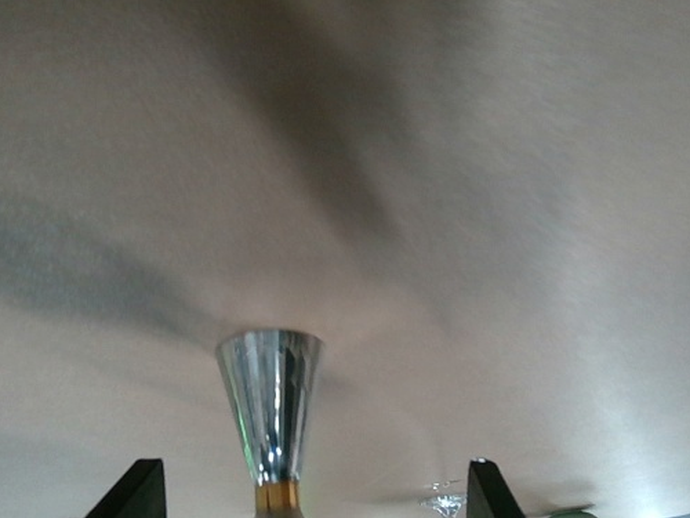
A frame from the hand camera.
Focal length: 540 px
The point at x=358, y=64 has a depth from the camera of 9.7 cm.
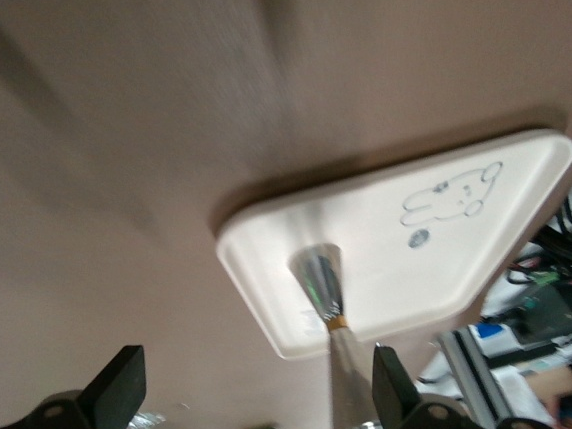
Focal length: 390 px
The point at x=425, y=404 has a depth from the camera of 10.7 cm.
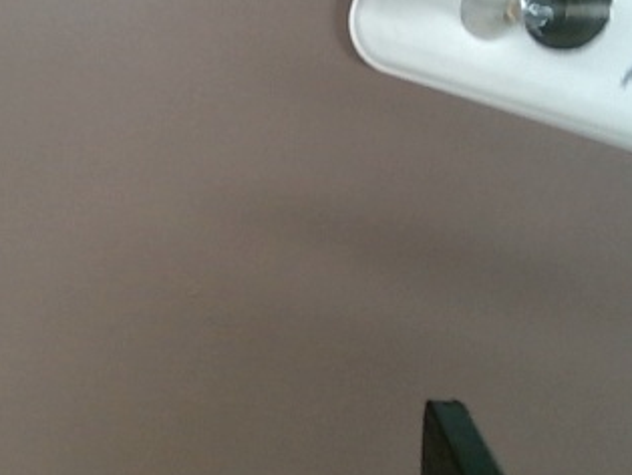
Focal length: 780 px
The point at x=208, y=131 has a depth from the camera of 50.9 cm.
